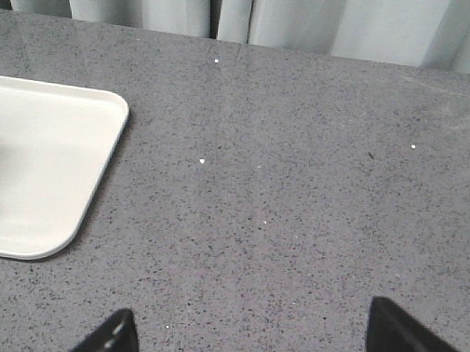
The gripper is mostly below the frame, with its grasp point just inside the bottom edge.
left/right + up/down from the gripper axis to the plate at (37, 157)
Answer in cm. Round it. Left by 21 centimetres; down by 4 centimetres
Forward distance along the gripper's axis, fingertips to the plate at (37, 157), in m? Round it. 0.34 metres
